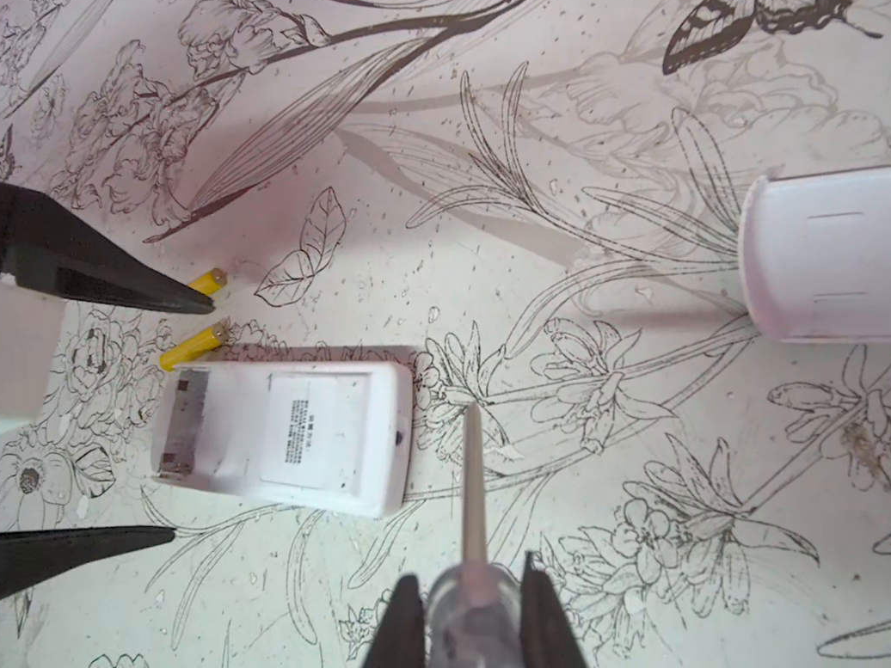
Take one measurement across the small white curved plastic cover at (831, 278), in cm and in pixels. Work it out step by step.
True size ≈ 4.9 cm
Edges: (831, 172), (831, 342)
Size in pixels = 342 - 172 = 170 px
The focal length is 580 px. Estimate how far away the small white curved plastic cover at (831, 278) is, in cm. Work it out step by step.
Distance = focal length × true size / size in pixels = 580 × 4.9 / 170 = 16.7 cm
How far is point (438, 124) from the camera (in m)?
0.27
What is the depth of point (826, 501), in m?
0.16
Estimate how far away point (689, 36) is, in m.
0.22
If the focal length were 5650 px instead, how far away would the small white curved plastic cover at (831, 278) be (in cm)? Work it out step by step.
Distance = focal length × true size / size in pixels = 5650 × 4.9 / 170 = 162.9 cm
